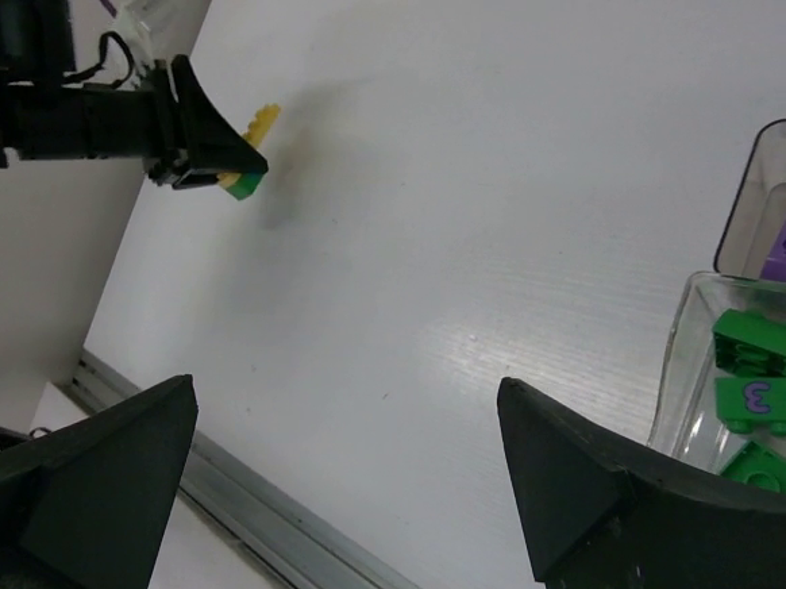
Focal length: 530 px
(1) how far to the green lego near (756, 466) from the fingertips
Measure in cm.
Solution: 21.8 centimeters in a straight line.
(2) how far to the container near (688, 432) from the fingertips
Measure in cm.
Solution: 22.1 centimeters in a straight line.
